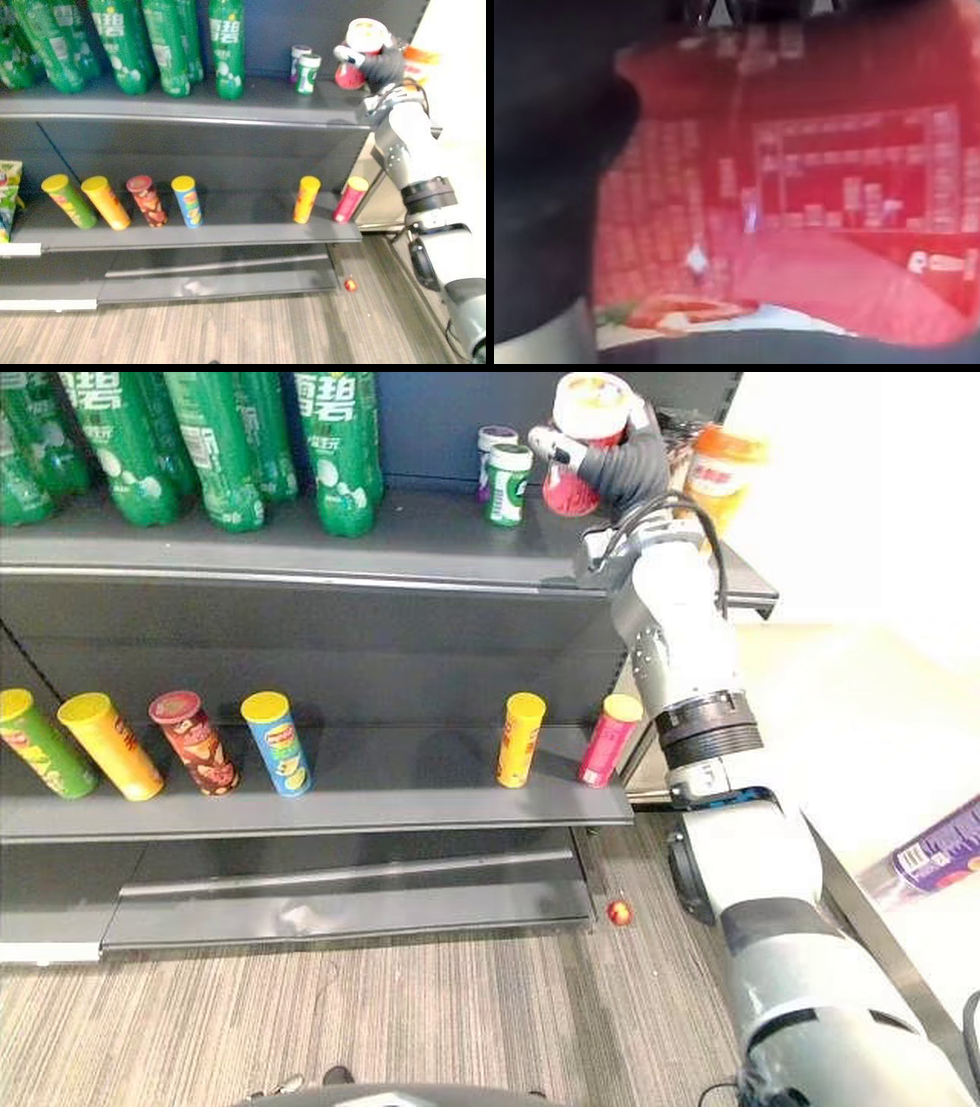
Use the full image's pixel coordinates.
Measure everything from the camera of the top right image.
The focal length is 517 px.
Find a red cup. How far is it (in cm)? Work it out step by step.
Pixel: (823, 186)
Edges: (802, 311), (821, 17)
Size in pixels = sqrt((821 - 802)^2 + (311 - 17)^2) = 295 px
Real size ≈ 4.8 cm
Depth = focal length * real size / size in pixels = 517 * 4.8 / 295 = 8.4 cm
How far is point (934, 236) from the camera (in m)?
0.077
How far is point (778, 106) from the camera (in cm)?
8.1
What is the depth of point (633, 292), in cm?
8.9
